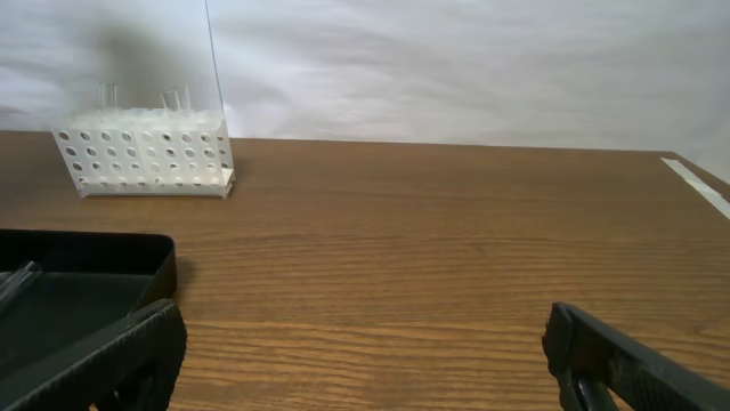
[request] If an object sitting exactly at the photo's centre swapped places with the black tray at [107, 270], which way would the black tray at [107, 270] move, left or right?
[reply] right
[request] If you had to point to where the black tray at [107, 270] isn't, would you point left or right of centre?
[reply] right
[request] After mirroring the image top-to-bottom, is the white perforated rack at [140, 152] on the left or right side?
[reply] left
